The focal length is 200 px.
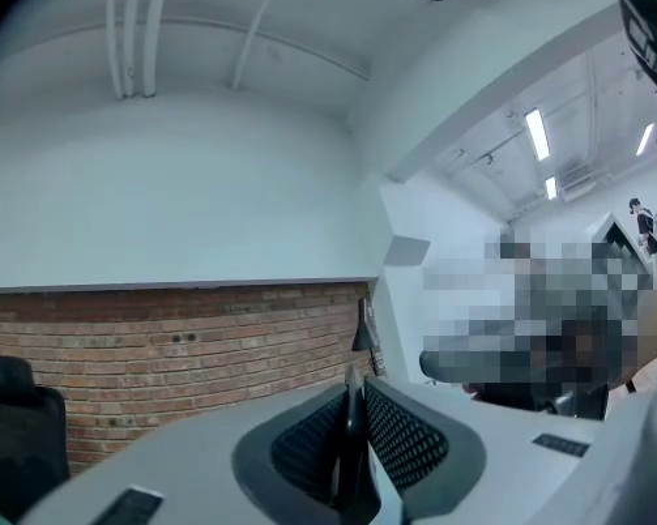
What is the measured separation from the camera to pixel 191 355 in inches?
28.72

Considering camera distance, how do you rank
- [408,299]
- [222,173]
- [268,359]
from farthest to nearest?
[408,299] > [222,173] > [268,359]

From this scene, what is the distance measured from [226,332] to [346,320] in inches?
26.14

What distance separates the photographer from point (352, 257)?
3.874ft

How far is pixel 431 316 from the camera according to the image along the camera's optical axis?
1223mm

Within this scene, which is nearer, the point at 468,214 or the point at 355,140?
the point at 355,140

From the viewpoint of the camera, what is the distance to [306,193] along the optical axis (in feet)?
3.927

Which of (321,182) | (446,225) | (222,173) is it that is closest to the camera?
(222,173)

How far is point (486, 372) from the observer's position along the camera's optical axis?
0.284ft

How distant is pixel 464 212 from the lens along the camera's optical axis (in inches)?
102.58

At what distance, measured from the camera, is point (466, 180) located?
9.412 ft

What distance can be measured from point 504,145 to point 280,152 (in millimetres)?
3291

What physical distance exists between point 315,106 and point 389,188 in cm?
117.6

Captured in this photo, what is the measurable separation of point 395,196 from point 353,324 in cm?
91.2

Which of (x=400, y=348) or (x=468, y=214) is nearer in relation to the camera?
(x=400, y=348)

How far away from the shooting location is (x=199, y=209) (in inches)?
33.77

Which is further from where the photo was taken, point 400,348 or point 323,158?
point 323,158

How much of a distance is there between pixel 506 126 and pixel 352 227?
2.770 m

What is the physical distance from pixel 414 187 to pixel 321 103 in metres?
1.292

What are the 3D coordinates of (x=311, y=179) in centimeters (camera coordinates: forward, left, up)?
(126.3, 11.8, 54.6)

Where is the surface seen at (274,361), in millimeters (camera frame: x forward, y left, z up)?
(882, 271, -475)

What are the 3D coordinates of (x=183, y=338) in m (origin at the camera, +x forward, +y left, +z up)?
(0.741, 0.650, -0.319)

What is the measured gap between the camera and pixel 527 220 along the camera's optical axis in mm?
3791
